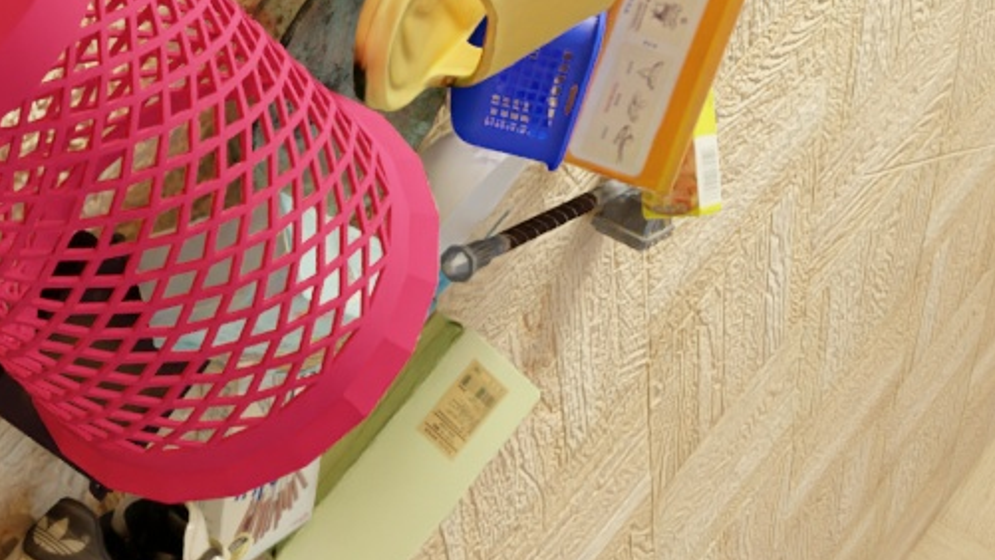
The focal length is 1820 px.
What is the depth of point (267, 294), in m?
0.823
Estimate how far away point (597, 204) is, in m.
1.078
